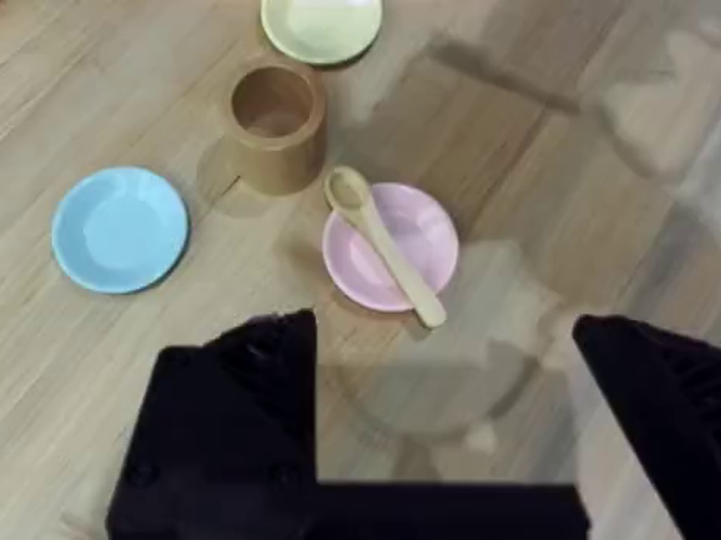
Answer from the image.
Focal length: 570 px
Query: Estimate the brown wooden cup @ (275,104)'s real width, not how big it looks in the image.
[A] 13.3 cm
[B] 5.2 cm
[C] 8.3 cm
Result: B
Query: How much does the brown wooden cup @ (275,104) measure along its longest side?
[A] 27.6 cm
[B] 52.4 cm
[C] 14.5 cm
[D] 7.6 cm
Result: D
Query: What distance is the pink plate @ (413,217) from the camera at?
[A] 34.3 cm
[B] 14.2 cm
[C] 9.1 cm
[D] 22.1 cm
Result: A
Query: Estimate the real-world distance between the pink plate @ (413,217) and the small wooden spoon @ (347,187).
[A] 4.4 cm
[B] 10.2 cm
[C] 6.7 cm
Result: A
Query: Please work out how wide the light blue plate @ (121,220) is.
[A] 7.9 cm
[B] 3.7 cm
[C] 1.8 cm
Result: A
